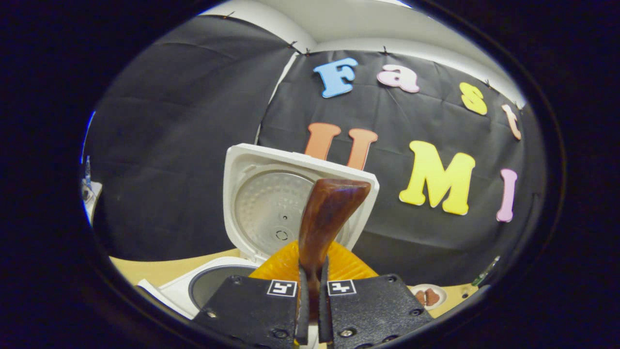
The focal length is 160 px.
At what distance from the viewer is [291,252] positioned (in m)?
0.11

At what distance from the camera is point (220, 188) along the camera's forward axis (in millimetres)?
610

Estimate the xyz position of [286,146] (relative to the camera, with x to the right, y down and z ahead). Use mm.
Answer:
(-103, -162, 683)

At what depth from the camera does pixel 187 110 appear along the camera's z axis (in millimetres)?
427

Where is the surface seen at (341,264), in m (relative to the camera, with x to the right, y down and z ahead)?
(0.022, 0.068, 0.091)

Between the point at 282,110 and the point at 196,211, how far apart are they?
2.231ft

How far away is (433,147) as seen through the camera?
471 millimetres

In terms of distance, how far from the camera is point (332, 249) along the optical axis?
111 mm

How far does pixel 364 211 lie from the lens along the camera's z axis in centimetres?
15.7

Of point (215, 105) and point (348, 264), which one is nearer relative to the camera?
point (348, 264)

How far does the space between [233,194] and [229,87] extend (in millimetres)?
664

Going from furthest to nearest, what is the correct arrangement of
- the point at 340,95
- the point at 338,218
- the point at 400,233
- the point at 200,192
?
1. the point at 340,95
2. the point at 200,192
3. the point at 400,233
4. the point at 338,218

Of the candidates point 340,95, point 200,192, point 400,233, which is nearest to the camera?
point 400,233

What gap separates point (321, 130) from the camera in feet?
2.14

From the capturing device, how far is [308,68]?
729 mm

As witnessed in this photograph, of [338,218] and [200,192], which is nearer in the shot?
[338,218]

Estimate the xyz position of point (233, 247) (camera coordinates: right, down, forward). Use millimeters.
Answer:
(-408, 419, 680)

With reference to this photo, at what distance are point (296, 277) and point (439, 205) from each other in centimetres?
62.7

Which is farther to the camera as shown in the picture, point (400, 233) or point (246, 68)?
point (246, 68)

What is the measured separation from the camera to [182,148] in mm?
455

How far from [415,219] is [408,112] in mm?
504

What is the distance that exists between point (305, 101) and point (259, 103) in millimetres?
232

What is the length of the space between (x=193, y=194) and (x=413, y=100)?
3.528ft
